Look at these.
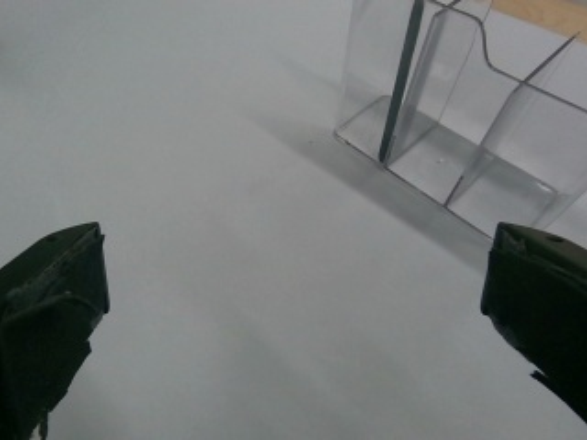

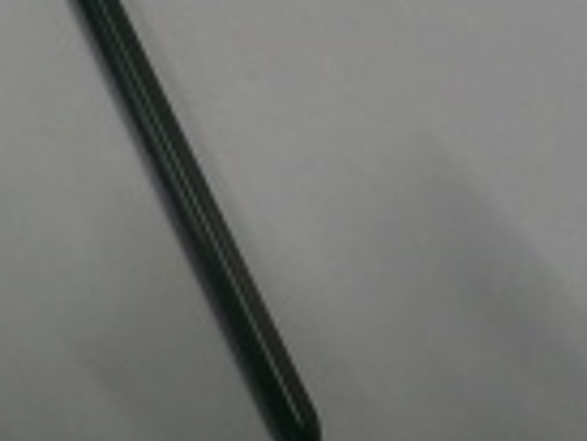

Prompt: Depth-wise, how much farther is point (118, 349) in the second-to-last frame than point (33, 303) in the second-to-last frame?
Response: I'd say 11.9 cm.

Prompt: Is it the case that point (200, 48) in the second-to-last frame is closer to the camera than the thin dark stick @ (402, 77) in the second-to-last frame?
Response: nope

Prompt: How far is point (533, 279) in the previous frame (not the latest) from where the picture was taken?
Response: Estimated at 8.1 cm.

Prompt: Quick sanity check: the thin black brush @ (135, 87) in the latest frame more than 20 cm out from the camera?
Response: nope

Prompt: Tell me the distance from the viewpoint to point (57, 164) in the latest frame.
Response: Estimated at 13.0 cm.

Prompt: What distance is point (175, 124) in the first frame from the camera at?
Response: It's 26.5 cm away.

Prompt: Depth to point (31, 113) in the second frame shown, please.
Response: Estimated at 13.1 cm.

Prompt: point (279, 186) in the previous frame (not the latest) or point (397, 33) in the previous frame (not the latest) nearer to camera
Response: Point (397, 33) in the previous frame (not the latest).

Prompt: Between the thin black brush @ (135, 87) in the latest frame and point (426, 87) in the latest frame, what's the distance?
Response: Just about 4.2 cm.

